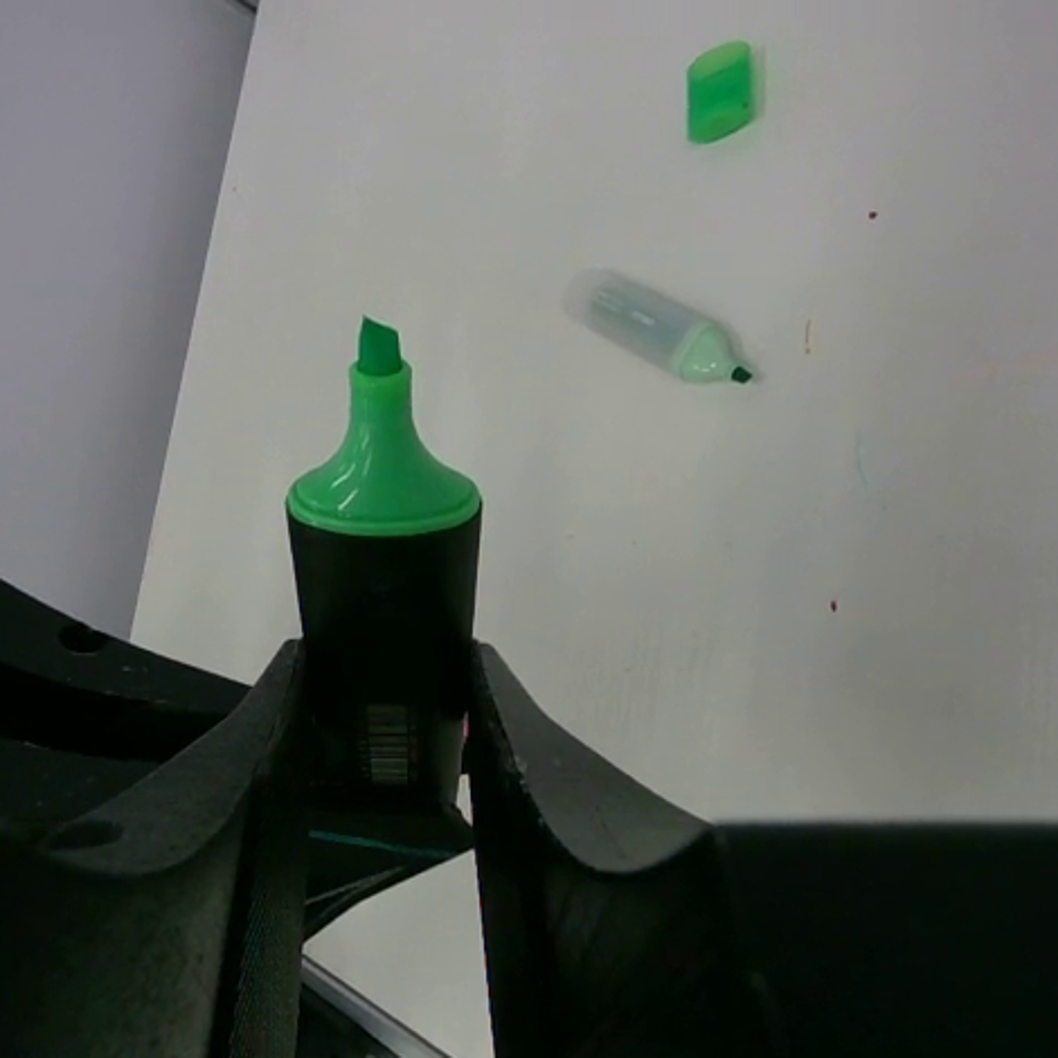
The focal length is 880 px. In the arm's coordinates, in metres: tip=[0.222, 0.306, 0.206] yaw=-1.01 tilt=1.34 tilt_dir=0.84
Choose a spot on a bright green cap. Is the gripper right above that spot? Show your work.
Bright green cap: at (719, 77)
Where the gripper would land: (875, 748)
Offset right in the picture ≈ -0.004 m
Offset up in the picture ≈ 0.262 m
Picture right, in the arm's axes = (cos(yaw), sin(yaw)) = (cos(-1.01), sin(-1.01)) = (0.532, -0.847)
Picture up, in the arm's axes = (-sin(yaw), cos(yaw)) = (0.847, 0.532)
Move = offset right * picture right + offset up * picture up = -0.004 * (0.532, -0.847) + 0.262 * (0.847, 0.532) = (0.220, 0.143) m
New position = tip + move = (0.222, 0.306) + (0.220, 0.143) = (0.442, 0.449) m
Length of the move = sqrt(0.220^2 + 0.143^2) = 0.262 m
Lined up (within 0.02 m)? 0.262 >= 0.02, so no
